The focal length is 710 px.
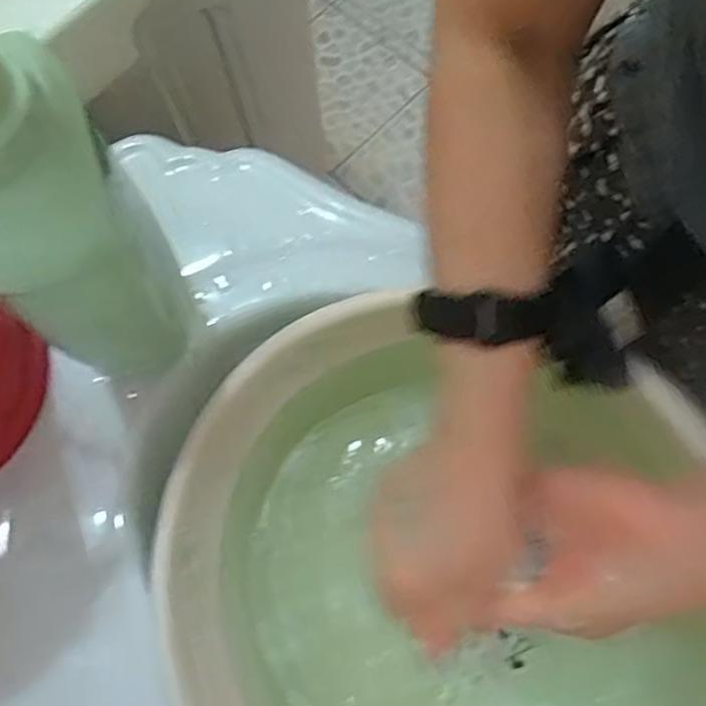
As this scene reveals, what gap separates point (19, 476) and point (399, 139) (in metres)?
1.114

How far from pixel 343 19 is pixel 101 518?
1344 mm

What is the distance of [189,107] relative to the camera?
69.1cm

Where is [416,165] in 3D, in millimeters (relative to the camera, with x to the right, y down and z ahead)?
(124, -378, 1412)

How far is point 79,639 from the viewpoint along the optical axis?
472mm

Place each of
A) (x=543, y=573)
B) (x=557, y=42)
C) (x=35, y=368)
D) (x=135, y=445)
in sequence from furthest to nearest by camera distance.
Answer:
(x=135, y=445), (x=35, y=368), (x=543, y=573), (x=557, y=42)

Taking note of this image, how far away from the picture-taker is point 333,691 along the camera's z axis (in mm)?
508

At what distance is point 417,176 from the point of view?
55.50 inches

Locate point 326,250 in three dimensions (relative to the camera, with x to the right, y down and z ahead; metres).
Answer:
(-0.020, -0.077, 0.527)

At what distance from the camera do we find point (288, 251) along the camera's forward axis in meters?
0.530

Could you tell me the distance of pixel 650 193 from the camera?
397 mm

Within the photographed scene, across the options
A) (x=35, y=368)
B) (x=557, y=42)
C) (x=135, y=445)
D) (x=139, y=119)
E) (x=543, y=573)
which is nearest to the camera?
(x=557, y=42)

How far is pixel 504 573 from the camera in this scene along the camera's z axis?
37.6cm

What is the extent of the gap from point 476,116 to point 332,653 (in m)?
0.372

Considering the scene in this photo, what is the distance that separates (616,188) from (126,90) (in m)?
0.447

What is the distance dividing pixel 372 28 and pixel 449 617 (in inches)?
55.67

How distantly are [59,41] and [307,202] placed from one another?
0.767 ft

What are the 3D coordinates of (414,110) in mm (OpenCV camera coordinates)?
(125, -503, 1441)

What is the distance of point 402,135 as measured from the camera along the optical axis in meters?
1.421

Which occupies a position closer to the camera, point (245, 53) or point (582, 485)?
point (582, 485)

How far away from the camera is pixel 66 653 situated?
0.469 m

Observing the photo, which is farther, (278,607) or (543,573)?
(278,607)

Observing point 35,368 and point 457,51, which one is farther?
point 35,368
